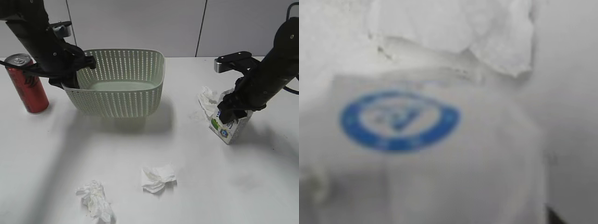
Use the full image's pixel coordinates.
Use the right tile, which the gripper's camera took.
From where this photo was taken, how far away is point 417,32, in inches? Round it.
Roughly 5 inches
Could you tell me how far apart point 536,149 and point 310,29 really are, in inches? Round it.
Roughly 3 inches
distance from camera to point 488,72, in inches? Round it.
Roughly 6 inches
Has point 536,149 got more than 2.8 inches of space between it and the camera?
Yep
Depth to point 549,160, please. I need it in inches. Round it.
Roughly 6 inches
